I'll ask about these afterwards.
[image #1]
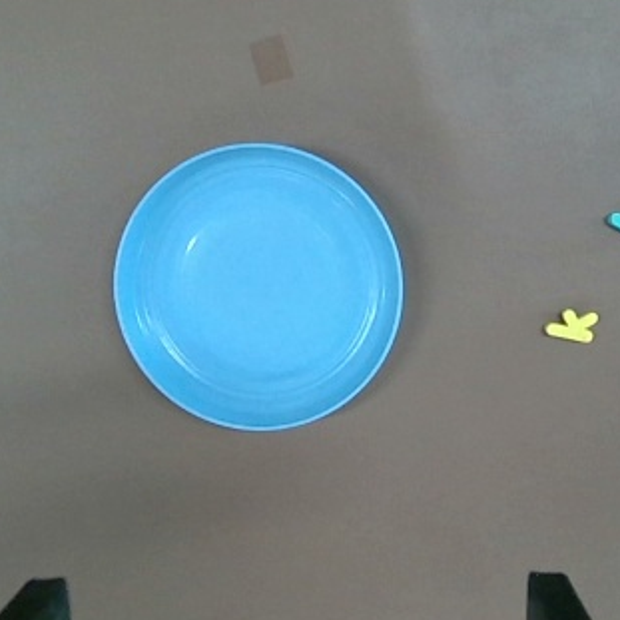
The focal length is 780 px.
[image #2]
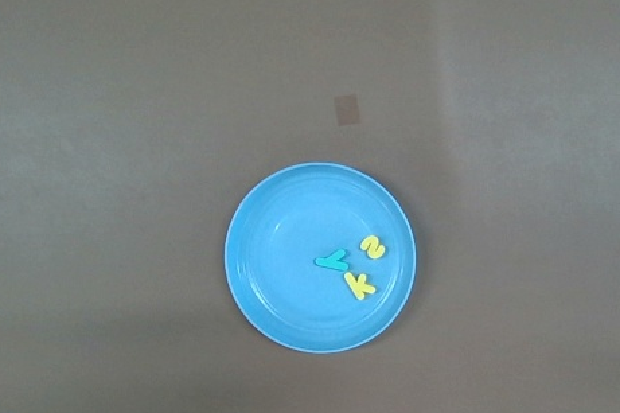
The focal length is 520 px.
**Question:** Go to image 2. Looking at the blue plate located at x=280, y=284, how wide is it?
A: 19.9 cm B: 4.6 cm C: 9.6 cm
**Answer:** A

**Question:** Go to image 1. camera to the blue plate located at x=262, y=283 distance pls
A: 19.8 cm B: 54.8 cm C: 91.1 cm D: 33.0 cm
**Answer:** B

